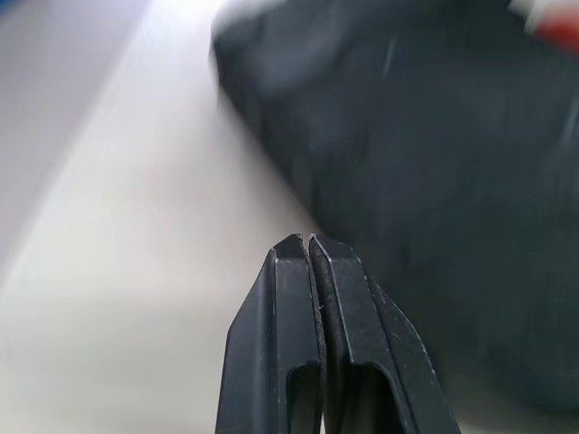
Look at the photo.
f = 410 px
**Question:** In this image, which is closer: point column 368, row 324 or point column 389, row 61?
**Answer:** Point column 368, row 324

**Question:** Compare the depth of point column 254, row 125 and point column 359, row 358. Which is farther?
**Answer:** Point column 254, row 125

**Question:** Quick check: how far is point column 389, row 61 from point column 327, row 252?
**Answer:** 16 cm

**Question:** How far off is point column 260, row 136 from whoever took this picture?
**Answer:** 20 cm

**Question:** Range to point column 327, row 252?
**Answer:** 8 cm

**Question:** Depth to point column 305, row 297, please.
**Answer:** 7 cm

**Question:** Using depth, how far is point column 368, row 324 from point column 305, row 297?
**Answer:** 1 cm

